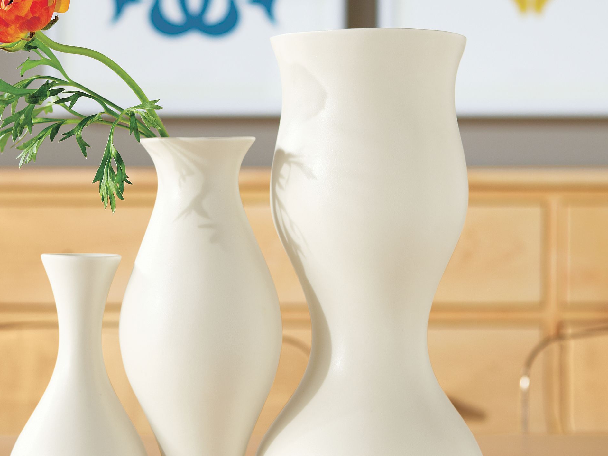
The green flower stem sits 62 centimeters from the camera.
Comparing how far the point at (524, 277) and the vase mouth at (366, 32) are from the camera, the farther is the point at (524, 277).
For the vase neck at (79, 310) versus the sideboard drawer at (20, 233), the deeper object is the sideboard drawer.
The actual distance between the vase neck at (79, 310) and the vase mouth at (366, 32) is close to 20 centimeters.
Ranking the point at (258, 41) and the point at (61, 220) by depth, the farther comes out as the point at (258, 41).
